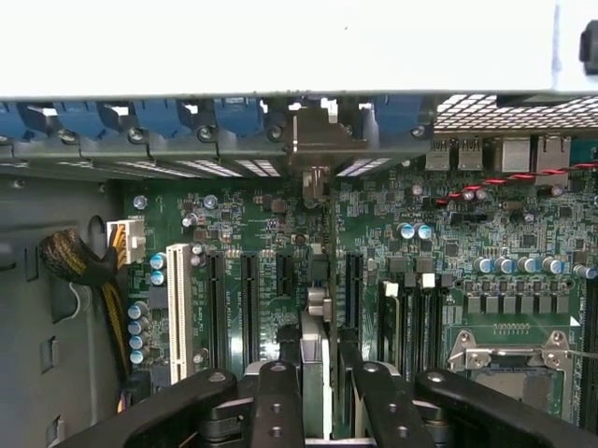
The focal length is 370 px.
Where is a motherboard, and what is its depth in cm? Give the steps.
Location: (468, 287)
Opposite edges: (132, 266), (585, 297)
Size in the image = sqrt((585 - 132)^2 + (297 - 266)^2) = 454 px
Actual size ≈ 27.2 cm
Distance = focal length * actual size / size in the image = 370 * 27.2 / 454 = 22.2 cm
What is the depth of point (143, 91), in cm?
6.5
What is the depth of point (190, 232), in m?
0.218
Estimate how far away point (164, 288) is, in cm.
21.5
